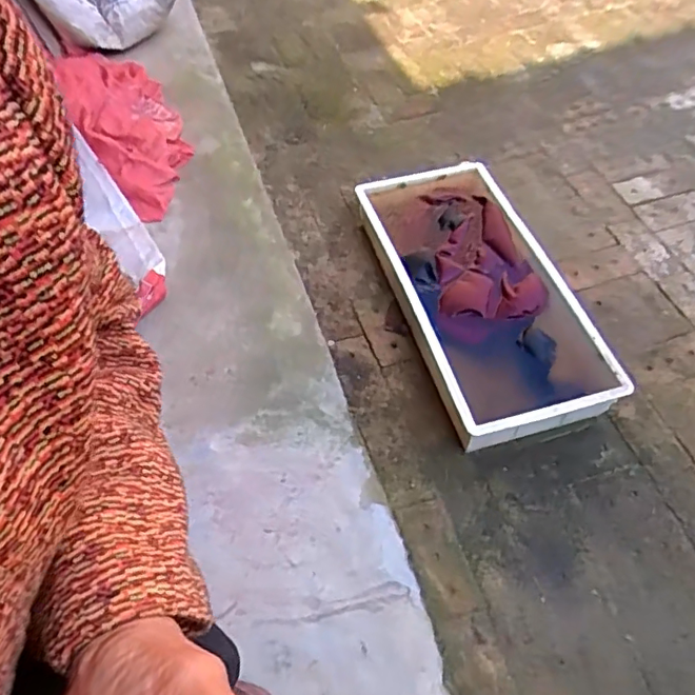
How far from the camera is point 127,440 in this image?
0.996 feet

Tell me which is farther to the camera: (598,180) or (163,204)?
(598,180)

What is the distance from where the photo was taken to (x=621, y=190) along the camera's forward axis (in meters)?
1.827

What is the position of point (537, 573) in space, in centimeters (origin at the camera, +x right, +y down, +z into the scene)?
(37.7, 44.8, 118.7)

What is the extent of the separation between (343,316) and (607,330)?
0.661m

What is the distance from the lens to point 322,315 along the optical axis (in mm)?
1553

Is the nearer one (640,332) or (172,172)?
(640,332)

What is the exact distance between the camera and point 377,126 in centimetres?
208.4

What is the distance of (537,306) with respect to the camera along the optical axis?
1.419 meters

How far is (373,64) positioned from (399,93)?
0.435 feet

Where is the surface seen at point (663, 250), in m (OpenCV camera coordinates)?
(0.889, -0.274, 1.682)

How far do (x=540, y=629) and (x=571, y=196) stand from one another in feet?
4.222

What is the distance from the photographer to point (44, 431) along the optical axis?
0.705 ft

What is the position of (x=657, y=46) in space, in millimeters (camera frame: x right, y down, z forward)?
(1175, -1139, 2269)

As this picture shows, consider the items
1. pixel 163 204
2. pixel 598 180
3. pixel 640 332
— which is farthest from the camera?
pixel 598 180

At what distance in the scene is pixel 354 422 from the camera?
1344 mm

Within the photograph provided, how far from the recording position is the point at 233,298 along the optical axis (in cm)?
148.8

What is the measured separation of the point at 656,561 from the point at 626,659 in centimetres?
20.3

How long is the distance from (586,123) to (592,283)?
83.1cm

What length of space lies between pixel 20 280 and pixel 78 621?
145 millimetres

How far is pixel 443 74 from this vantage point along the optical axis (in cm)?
232.6

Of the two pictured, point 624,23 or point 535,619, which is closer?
point 535,619

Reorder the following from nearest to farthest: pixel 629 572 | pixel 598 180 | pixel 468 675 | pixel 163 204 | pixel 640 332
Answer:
pixel 468 675 → pixel 629 572 → pixel 640 332 → pixel 163 204 → pixel 598 180
